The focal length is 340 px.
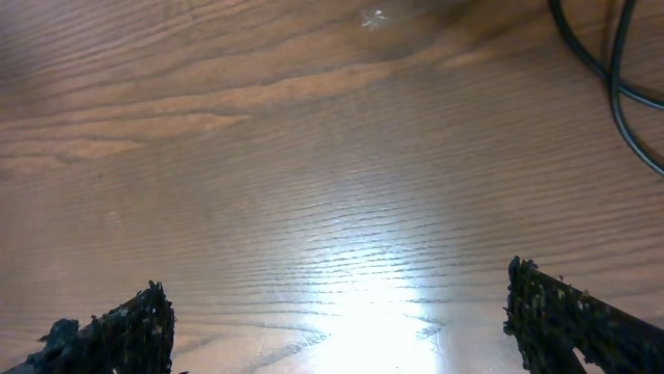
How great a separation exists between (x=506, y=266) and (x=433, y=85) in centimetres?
13.3

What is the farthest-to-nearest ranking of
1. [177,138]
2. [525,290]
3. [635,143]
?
1. [177,138]
2. [635,143]
3. [525,290]

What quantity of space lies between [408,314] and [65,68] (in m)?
0.361

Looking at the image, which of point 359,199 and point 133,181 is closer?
point 359,199

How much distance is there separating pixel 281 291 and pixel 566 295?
23.5 centimetres

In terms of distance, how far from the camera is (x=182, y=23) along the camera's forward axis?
0.863ft

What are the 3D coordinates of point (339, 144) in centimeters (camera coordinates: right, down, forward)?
(0.8, -3.0, 24.6)

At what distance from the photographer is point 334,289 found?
266 millimetres

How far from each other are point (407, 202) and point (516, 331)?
0.161 metres

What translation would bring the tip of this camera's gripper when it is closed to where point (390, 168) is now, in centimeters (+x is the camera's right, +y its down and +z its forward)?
(4.4, -4.7, 14.5)

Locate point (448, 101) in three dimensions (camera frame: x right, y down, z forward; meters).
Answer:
(0.080, -0.056, 0.223)

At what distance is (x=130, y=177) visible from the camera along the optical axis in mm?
299

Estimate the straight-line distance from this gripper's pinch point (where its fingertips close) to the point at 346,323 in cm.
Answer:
18.9

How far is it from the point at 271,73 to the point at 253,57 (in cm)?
1.8

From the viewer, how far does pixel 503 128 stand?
217mm

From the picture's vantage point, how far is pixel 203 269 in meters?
0.294

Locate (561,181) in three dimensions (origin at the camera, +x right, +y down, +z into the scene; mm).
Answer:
(149, -3, 213)

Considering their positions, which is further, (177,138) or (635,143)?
(177,138)

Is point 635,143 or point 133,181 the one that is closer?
point 635,143

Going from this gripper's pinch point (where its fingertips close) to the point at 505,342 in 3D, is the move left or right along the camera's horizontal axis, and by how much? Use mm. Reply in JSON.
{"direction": "right", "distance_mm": 46}

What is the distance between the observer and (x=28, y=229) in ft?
1.120

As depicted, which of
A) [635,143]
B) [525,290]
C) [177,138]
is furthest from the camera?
[177,138]

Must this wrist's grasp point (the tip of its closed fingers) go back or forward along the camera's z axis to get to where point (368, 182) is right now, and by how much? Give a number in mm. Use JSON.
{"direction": "forward", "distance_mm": 150}

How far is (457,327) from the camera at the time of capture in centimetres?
24.6

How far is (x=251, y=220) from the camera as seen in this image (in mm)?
275

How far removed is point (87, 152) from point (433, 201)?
0.306 m

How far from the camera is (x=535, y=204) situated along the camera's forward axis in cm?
21.9
